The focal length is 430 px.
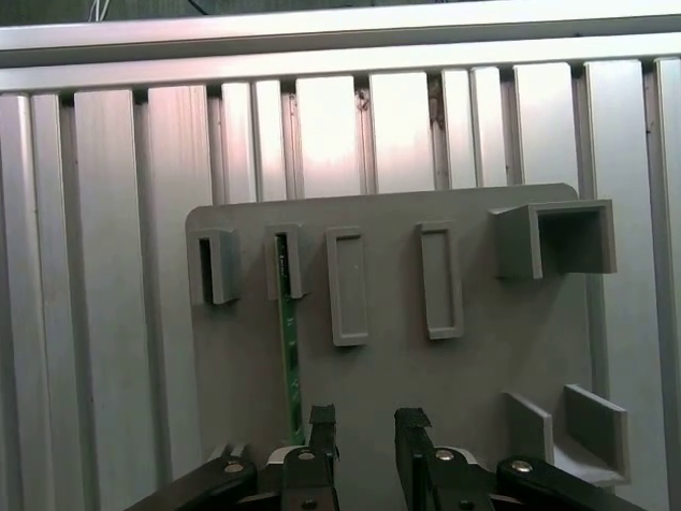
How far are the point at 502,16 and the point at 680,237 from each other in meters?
0.156

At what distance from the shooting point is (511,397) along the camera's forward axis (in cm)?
21.4

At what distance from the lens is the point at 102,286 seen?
0.225 meters

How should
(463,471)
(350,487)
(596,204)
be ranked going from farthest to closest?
(350,487) > (596,204) > (463,471)

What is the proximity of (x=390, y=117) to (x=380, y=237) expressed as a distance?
6.7 cm

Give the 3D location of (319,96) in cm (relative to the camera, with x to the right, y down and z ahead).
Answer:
(-1.1, -8.6, 23.0)

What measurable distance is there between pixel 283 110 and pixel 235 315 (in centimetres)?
11.4

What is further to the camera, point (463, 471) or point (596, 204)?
point (596, 204)

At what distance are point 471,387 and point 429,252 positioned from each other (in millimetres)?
74

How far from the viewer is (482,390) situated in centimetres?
22.0

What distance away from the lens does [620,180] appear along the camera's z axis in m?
0.232

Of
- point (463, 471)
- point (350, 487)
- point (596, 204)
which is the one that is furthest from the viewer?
point (350, 487)

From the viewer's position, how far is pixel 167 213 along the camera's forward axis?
0.227 metres

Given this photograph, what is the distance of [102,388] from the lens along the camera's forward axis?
0.732 feet

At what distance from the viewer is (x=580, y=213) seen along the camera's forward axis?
0.191 m

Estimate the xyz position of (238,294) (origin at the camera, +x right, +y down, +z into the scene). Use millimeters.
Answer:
(-52, 20, 217)

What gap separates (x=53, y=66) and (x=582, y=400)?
32.8 cm

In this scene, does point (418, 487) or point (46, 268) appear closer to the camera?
point (418, 487)

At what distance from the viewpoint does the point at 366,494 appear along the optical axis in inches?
8.61

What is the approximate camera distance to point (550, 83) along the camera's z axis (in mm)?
233

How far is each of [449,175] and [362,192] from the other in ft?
0.158

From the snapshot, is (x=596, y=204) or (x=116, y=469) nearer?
(x=596, y=204)

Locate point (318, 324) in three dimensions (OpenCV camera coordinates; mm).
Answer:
(-11, 36, 218)
